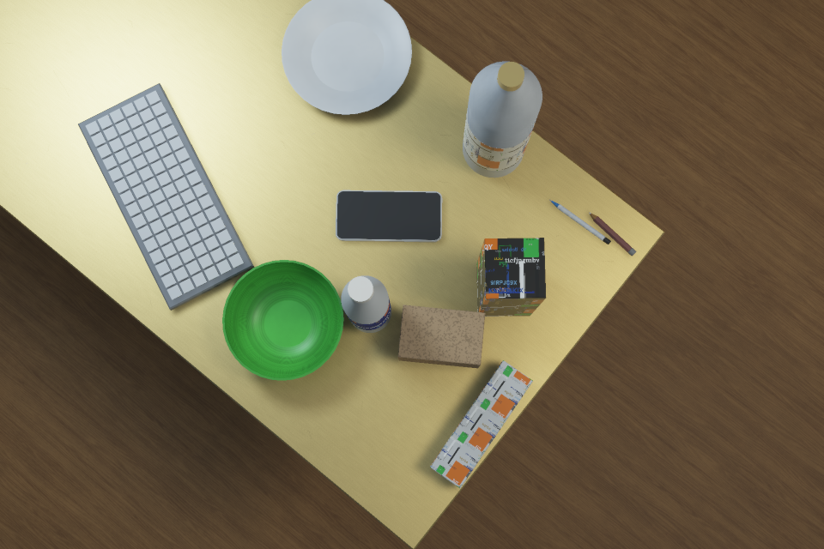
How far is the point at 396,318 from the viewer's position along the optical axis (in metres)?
1.477

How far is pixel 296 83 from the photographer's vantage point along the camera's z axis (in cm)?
150.9

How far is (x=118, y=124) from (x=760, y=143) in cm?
138.5

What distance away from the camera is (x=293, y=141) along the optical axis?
59.73 inches

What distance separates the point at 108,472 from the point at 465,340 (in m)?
1.082

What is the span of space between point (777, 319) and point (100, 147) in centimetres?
141.6

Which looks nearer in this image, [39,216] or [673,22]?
[39,216]

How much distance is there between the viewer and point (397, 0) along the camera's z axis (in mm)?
2318

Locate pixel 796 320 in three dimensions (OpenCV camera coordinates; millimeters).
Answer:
(797, 95, 2204)

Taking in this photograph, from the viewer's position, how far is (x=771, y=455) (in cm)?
216.3

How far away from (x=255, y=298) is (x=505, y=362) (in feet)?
1.168

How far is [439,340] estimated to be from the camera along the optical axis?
1402 mm

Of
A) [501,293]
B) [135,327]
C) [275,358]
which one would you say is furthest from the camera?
[135,327]

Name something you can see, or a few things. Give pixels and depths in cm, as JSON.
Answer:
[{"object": "box", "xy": [441, 336], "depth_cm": 140.2}]

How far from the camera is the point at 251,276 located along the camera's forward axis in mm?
1445

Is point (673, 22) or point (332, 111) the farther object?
point (673, 22)

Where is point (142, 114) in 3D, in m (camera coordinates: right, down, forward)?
(-0.382, -0.227, 1.508)

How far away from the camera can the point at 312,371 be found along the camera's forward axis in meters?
1.412
